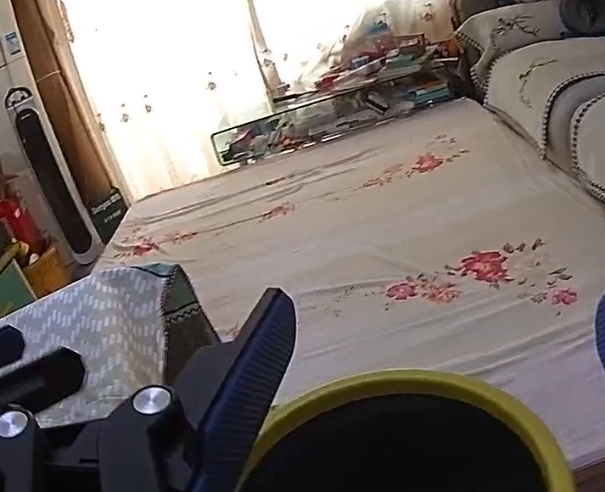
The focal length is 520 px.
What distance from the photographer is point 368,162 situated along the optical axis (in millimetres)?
2016

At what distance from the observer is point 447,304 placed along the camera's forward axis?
1128 millimetres

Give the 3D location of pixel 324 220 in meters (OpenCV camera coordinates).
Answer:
(0.072, -0.081, 1.699)

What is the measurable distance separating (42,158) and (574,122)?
227.0cm

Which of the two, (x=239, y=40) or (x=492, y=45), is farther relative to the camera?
(x=239, y=40)

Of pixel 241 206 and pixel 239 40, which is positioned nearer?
pixel 241 206

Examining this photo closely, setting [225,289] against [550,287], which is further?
[225,289]

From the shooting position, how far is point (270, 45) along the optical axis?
2.602 metres

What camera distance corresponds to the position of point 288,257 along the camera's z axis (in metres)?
1.578

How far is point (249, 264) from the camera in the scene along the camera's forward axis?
163.1 cm

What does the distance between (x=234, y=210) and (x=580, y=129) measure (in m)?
1.328

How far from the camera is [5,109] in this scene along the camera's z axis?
222.2 centimetres

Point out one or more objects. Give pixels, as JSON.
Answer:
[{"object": "cluttered glass table", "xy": [315, 120]}]

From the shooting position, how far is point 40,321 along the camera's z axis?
0.490 m

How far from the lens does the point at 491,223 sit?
4.401ft

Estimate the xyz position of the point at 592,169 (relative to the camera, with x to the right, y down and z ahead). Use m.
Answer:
(0.695, -0.176, 1.110)

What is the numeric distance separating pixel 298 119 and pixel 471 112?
85.2 centimetres

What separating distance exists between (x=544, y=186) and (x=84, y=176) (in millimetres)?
2309
